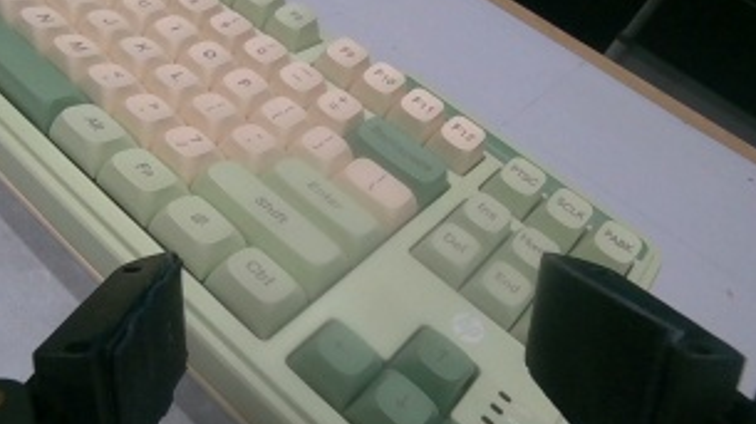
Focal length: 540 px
(1) Quick one: the Ctrl key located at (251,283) wider than 0.01 m? Write 1 for yes and 0 for no.
Solution: 1
(2) Toward the keyboard located at (204,130) in the image: is the Ctrl key moved up or down?
Solution: Up
